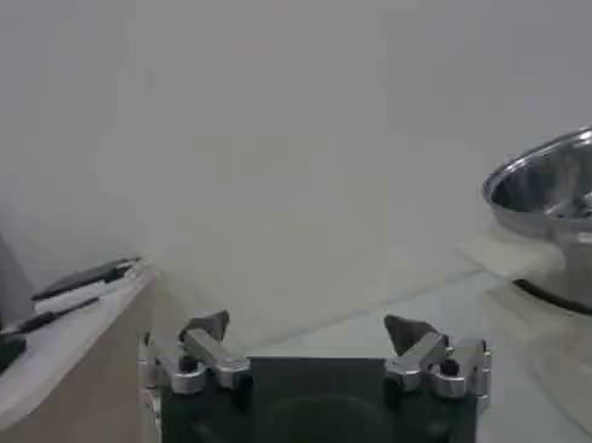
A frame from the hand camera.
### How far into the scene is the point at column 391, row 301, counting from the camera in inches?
27.7 inches

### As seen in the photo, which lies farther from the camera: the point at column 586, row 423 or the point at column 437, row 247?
The point at column 437, row 247

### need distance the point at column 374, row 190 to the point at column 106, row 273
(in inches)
17.7 inches

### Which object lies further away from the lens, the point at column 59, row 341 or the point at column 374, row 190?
The point at column 374, row 190

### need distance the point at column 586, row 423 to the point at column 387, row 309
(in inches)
13.9 inches

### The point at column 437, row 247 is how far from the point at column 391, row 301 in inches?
4.8 inches

